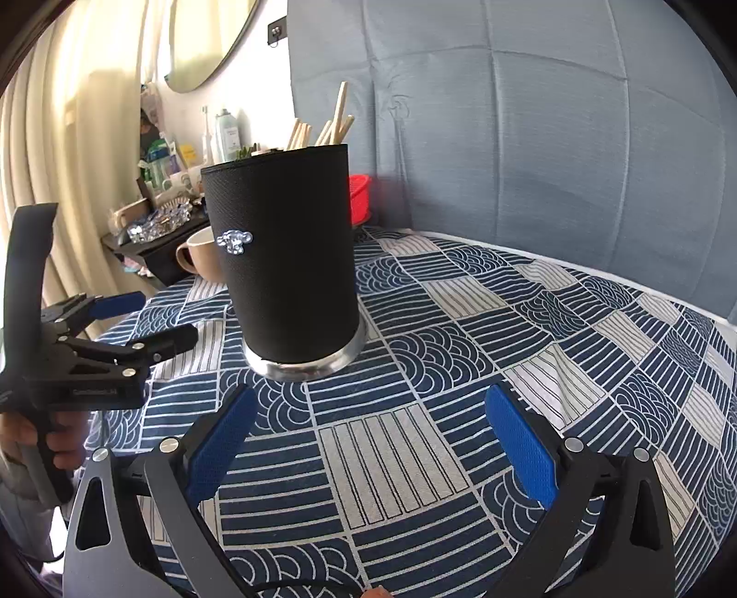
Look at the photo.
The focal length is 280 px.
> I need to know: is pixel column 450, row 510 nearer the camera than pixel column 516, row 200 is? Write 1 for yes and 0 for no.
1
> For this image, determine the depth of pixel column 439, row 111. Answer in metres. A rough figure will do.
0.33 m
> Which has the larger depth value, pixel column 528, row 100 or pixel column 314, row 73?
pixel column 314, row 73
> Depth estimate for pixel column 423, row 361, please. Answer in metres. A rough figure will do.
0.22 m
> depth from camera for pixel column 361, row 328
Answer in metres. A rough figure will do.
0.25 m
> dist pixel column 528, row 100 to pixel column 361, row 328, in metres? A rough figure will do.
0.37 m
